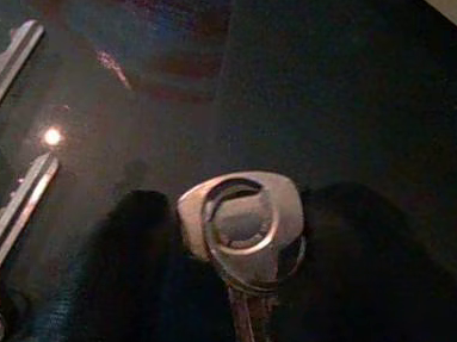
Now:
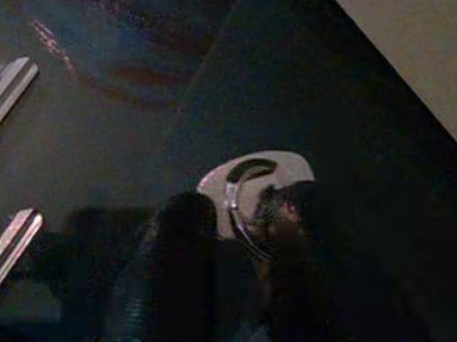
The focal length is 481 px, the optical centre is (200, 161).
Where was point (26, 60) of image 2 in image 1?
[31, 24]
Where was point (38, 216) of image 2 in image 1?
[55, 160]
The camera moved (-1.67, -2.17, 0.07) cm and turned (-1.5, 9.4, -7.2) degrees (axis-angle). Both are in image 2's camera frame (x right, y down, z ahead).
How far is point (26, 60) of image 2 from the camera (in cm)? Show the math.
In image 1: (31, 24)
Lens distortion: small
Without the rotation = (31, 24) rotated by (1.5, -9.4, 7.2) degrees = (-44, -27)
Shift in y = -27 − 60 = -87 px
Pixels from centre = -27 − 161 = -188 px
Depth = (focal length × move down − pixels from centre × move ahead) / shift = (481 × (-2.17) − (-188) × 0.07) / (-87) = (-1043.77 − (-13.16)) / (-87) = -1030.61 / (-87) = 11.8 cm
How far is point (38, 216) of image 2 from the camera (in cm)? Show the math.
In image 1: (55, 160)
Lens distortion: small
Without the rotation = (55, 160) rotated by (1.5, -9.4, 7.2) degrees = (-34, 122)
Shift in y = 122 − 216 = -94 px
Pixels from centre = 122 − 161 = -39 px
Depth = (focal length × move down − pixels from centre × move ahead) / shift = (481 × (-2.17) − (-39) × 0.07) / (-94) = (-1043.77 − (-2.73)) / (-94) = -1041.04 / (-94) = 11.1 cm
